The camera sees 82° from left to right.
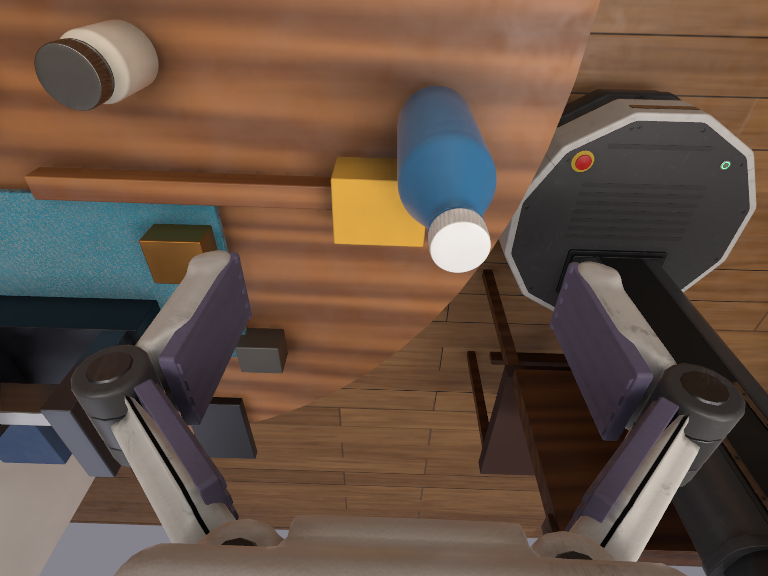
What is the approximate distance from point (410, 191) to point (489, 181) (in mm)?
52

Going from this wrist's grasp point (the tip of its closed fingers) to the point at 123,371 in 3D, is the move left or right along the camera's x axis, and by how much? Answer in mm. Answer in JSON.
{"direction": "left", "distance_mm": 59}

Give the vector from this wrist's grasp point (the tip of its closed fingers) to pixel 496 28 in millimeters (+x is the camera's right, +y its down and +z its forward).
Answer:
(89, -218, 232)

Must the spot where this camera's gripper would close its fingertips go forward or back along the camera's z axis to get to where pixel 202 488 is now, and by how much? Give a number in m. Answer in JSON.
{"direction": "back", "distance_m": 0.064}

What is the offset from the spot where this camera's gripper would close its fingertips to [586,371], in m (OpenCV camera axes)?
(0.048, 0.022, -0.022)

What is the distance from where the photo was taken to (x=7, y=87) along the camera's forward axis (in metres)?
0.41

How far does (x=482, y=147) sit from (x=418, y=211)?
6.2cm

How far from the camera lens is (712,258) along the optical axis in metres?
1.08

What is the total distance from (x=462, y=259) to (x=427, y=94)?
0.20 meters

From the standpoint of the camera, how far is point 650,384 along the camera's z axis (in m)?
0.10

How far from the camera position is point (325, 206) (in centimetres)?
44.6

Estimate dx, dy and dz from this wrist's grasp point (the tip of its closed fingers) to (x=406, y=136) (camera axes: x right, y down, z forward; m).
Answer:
(0.012, -0.114, 0.193)

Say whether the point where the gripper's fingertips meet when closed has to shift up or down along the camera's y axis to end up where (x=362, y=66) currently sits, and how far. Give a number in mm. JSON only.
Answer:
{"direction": "up", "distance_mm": 196}

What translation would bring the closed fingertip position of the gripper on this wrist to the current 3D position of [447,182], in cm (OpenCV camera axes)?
(3.3, -6.4, 13.1)

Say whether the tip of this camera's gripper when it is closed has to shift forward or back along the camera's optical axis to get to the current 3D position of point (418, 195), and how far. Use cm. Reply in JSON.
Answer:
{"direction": "forward", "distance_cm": 14.5}

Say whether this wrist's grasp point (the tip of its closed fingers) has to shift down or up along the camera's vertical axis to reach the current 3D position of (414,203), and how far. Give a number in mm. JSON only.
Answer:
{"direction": "up", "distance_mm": 56}

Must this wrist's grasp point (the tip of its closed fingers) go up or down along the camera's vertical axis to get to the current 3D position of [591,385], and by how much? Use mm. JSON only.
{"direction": "down", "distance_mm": 25}

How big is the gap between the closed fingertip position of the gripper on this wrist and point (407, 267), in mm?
385

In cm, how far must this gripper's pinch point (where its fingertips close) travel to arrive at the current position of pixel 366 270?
39.0

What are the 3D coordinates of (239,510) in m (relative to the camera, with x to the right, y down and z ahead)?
(-0.825, 1.270, 2.500)
